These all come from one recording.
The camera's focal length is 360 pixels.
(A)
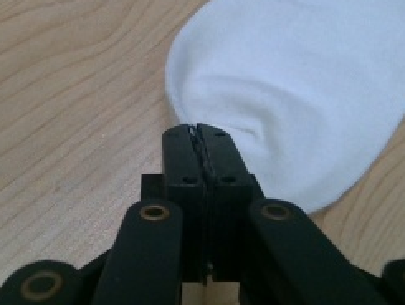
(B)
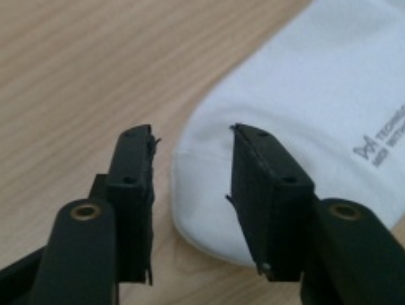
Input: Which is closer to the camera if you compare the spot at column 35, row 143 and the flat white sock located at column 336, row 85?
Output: The spot at column 35, row 143
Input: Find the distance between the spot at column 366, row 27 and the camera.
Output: Around 182mm
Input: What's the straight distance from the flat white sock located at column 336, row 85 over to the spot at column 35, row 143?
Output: Around 136mm
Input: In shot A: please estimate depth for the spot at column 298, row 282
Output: Around 56mm
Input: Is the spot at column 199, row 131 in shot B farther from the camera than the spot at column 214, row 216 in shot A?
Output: Yes
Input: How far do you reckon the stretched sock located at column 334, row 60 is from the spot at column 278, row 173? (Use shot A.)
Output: Around 49mm
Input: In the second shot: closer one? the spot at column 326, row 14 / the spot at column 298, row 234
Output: The spot at column 298, row 234
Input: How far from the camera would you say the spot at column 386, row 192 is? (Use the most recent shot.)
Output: Around 138mm
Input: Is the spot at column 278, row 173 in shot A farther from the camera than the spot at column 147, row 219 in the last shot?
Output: Yes
